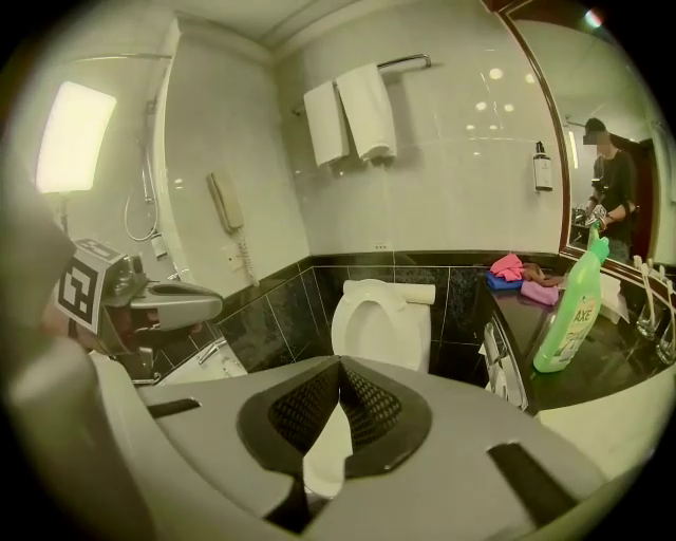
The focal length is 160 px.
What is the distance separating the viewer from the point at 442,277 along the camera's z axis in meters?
0.585

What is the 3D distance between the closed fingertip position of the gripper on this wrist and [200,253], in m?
0.544

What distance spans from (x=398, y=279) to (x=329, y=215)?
1.433 ft

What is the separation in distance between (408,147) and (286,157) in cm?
57.5

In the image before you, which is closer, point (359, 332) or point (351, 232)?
point (359, 332)

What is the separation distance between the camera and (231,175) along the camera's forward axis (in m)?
0.474

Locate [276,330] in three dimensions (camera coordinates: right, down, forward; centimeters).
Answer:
(-28.9, 26.0, 68.7)

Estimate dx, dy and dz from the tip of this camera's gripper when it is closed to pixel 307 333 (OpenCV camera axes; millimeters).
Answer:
(-172, 290, 772)

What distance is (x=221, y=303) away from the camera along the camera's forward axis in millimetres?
170

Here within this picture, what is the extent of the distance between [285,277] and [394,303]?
50.1 cm

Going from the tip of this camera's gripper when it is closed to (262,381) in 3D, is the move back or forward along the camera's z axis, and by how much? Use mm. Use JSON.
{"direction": "back", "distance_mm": 41}

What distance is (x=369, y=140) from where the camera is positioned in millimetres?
420

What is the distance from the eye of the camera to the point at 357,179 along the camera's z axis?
1.956 ft

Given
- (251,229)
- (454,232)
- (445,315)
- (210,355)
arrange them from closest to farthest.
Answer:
(454,232)
(251,229)
(445,315)
(210,355)

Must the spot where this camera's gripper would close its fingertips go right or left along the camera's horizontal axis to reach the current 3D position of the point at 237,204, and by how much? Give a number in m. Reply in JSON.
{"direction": "left", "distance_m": 0.330}

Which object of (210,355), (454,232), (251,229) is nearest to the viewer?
(454,232)

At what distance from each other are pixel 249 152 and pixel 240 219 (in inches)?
12.66

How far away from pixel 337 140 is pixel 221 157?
43.0 centimetres

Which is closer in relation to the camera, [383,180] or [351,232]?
[383,180]

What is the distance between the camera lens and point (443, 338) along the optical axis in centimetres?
68.0

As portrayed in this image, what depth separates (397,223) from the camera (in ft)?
1.956

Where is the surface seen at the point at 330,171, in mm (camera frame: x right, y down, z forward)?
(-39, -451, 634)

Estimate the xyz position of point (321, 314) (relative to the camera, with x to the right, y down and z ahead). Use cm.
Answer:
(-10.9, 25.6, 98.6)

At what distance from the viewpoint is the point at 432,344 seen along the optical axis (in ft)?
2.366

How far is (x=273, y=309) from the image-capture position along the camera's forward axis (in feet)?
2.205

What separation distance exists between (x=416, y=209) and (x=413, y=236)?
0.102m

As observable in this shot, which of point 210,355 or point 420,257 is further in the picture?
point 210,355
